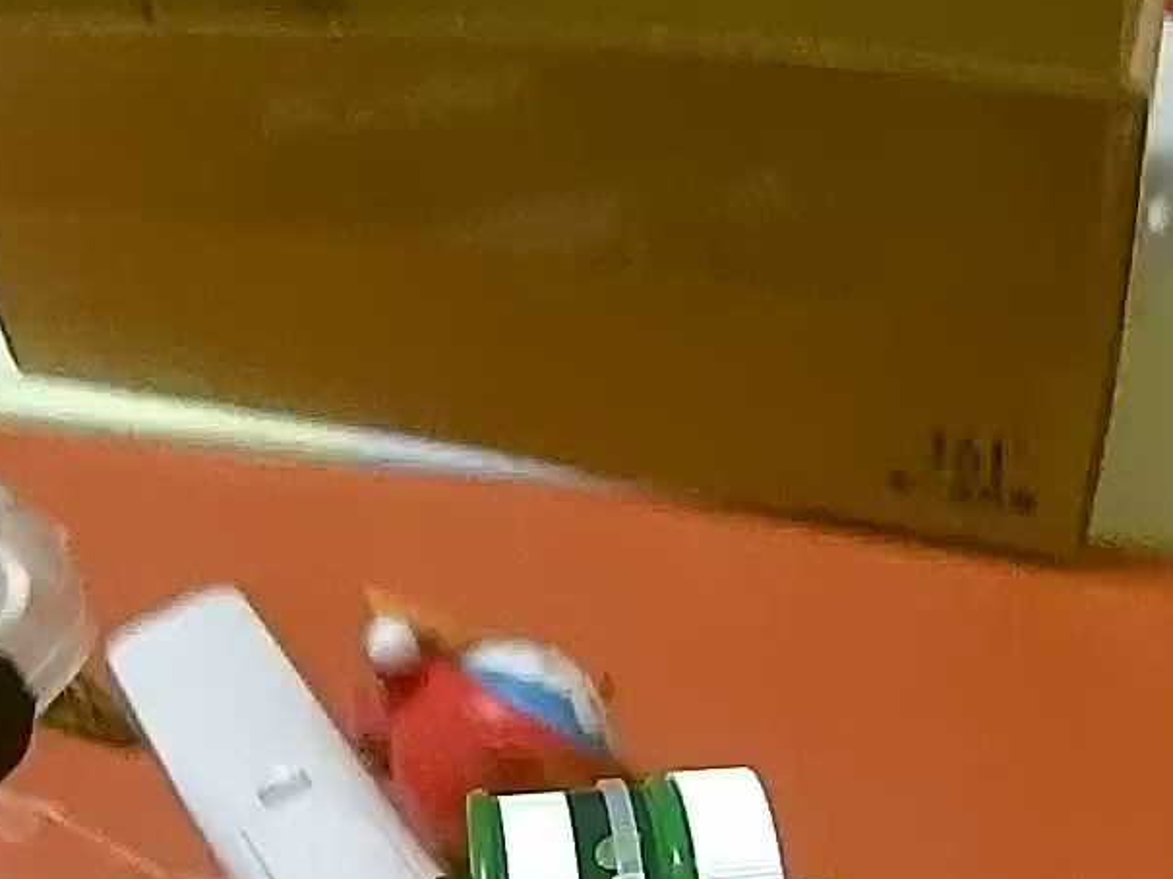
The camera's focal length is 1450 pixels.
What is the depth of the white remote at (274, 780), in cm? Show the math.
Physical size ≈ 3.9 cm
Endpoints: (200, 835), (342, 731)
Apparent size = sqrt((342 - 200)^2 + (835 - 731)^2) = 176 px
Distance = focal length * physical size / apparent size = 1450 * 3.9 / 176 = 32.1 cm
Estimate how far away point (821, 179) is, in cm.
29.4
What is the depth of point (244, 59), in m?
0.320
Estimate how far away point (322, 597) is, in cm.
36.0
